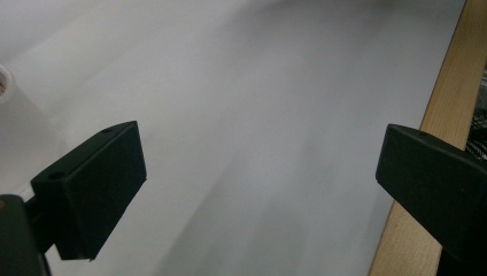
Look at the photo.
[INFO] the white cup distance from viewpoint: 13.0 centimeters
